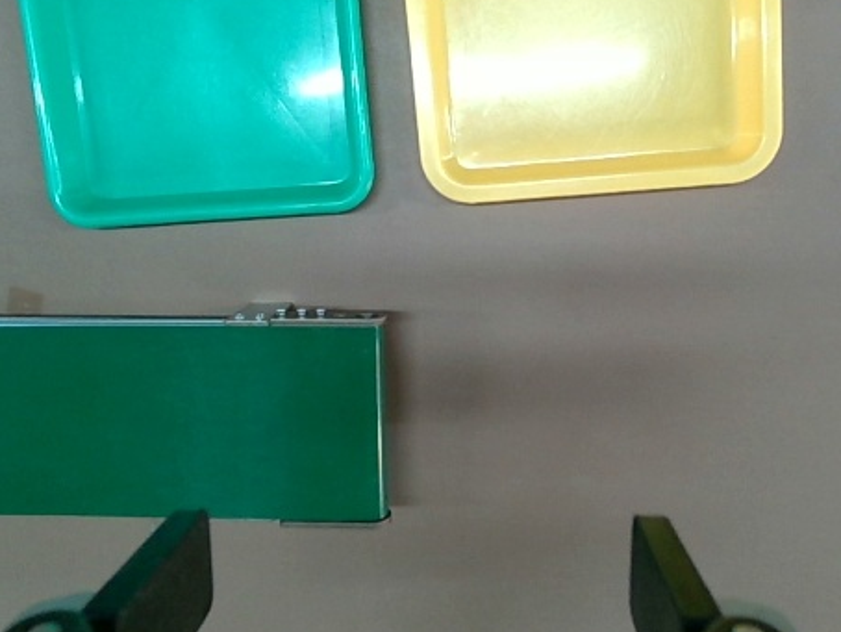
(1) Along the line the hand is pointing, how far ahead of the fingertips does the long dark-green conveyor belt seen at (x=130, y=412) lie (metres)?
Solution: 0.354 metres.
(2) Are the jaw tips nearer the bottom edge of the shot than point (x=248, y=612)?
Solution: No.
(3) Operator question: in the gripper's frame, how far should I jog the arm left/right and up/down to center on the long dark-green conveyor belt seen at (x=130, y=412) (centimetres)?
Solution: Left: 23.9 centimetres, down: 8.5 centimetres.
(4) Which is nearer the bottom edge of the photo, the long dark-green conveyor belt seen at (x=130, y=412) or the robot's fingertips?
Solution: The robot's fingertips.
